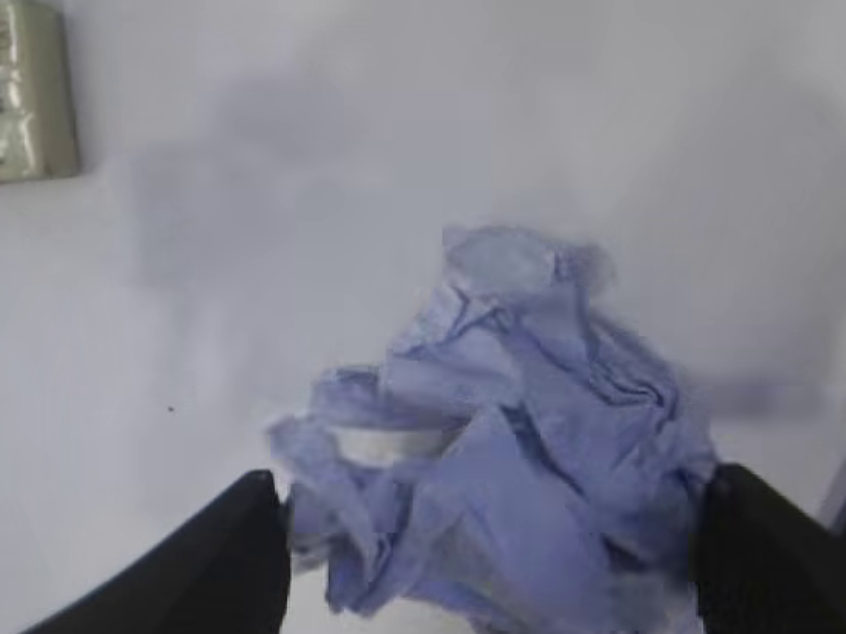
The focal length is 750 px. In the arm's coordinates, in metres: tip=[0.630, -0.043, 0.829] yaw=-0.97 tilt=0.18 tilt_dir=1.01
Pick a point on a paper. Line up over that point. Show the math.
Paper: at (522, 455)
Where the gripper would land: (486, 490)
Error right in the picture ≈ 0.006 m
Error up in the picture ≈ 0.009 m
Picture right, in the arm's axes = (cos(yaw), sin(yaw)) = (cos(-0.97), sin(-0.97)) = (0.565, -0.825)
Picture up, in the arm's axes = (-sin(yaw), cos(yaw)) = (0.825, 0.565)
Move = error right × picture right + error up × picture up = 0.006 × (0.565, -0.825) + 0.009 × (0.825, 0.565) = (0.011, 0.000) m
Target = tip + move = (0.630, -0.043) + (0.011, 0.000) = (0.641, -0.043) m
Length of the move = √(0.011² + 0.000²) = 0.011 m
Lined up already (within 0.02 m)? 0.011 < 0.02, so yes
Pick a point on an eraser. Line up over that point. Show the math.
Eraser: at (31, 92)
Where the gripper would land: (486, 490)
Error right in the picture ≈ -0.083 m
Error up in the picture ≈ 0.062 m
Picture right, in the arm's axes = (cos(yaw), sin(yaw)) = (cos(-0.97), sin(-0.97)) = (0.565, -0.825)
Picture up, in the arm's axes = (-sin(yaw), cos(yaw)) = (0.825, 0.565)
Move = error right × picture right + error up × picture up = -0.083 × (0.565, -0.825) + 0.062 × (0.825, 0.565) = (0.004, 0.104) m
Target = tip + move = (0.630, -0.043) + (0.004, 0.104) = (0.634, 0.061) m
Length of the move = √(0.004² + 0.104²) = 0.104 m
Lined up already (within 0.02 m)? 0.104 ≥ 0.02, so no
